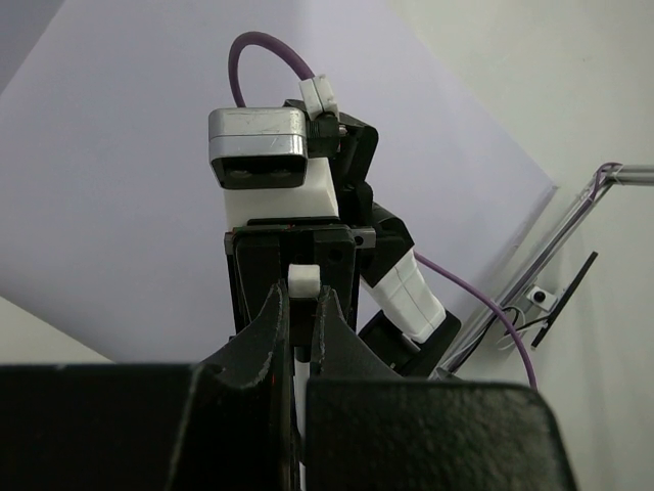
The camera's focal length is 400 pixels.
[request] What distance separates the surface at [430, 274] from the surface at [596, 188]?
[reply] 40.1 cm
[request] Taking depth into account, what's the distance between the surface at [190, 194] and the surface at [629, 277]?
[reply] 114.7 cm
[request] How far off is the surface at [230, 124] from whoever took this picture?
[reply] 16.9 cm
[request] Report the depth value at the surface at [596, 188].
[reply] 86.2 cm
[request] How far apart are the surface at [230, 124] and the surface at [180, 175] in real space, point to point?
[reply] 65.5 cm
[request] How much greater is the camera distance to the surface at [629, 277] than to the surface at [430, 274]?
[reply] 16.2 cm
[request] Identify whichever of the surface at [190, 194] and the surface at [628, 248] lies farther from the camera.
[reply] The surface at [628, 248]
